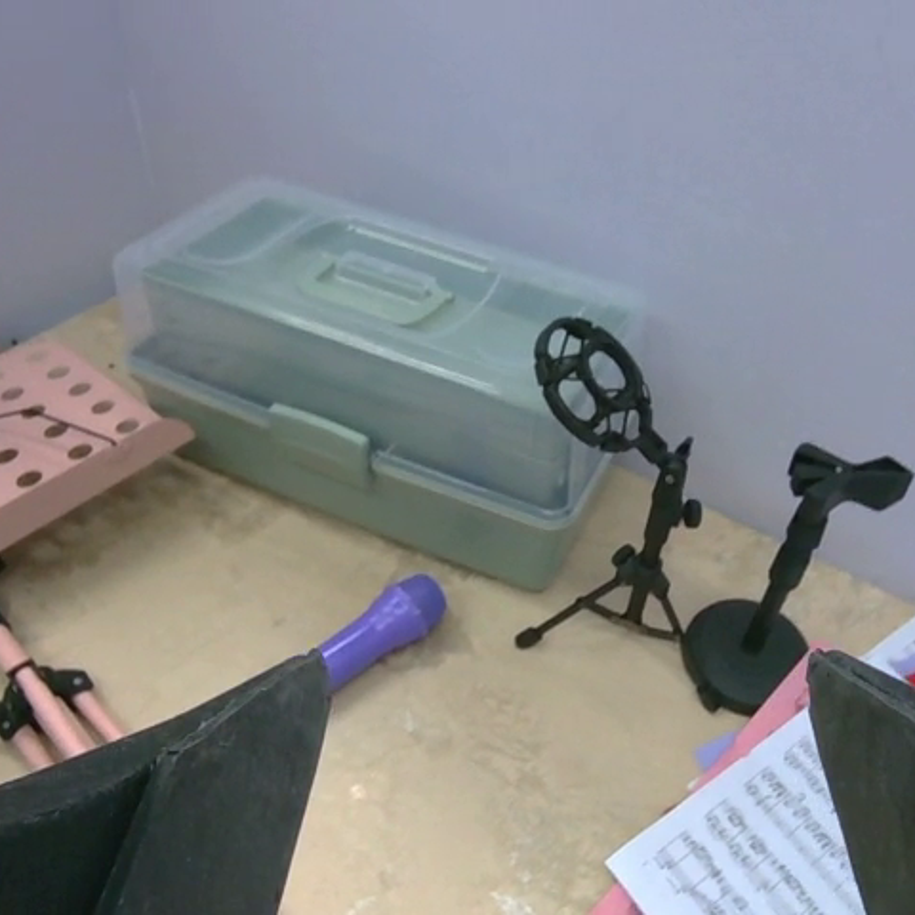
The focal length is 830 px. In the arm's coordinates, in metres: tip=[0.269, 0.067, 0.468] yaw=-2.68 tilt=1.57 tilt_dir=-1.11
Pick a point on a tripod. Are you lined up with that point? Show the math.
Tripod: pixel (618, 399)
Spot straight below the gripper: below the image
Offset right in the image ≈ 0.055 m
Offset up in the image ≈ 0.350 m
Image right, in the arm's axes = (cos(yaw), sin(yaw)) = (cos(-2.68), sin(-2.68)) = (-0.895, -0.445)
Image up, in the arm's axes = (-sin(yaw), cos(yaw)) = (0.445, -0.895)
Move = offset right · image right + offset up · image up = 0.055 · (-0.895, -0.445) + 0.350 · (0.445, -0.895) = (0.107, -0.338) m
Target = tip + move = (0.269, 0.067) + (0.107, -0.338) = (0.376, -0.271) m
Length of the move = √(0.107² + (-0.338)²) = 0.355 m
Lined up (within 0.02 m)? 0.355 ≥ 0.02, so no
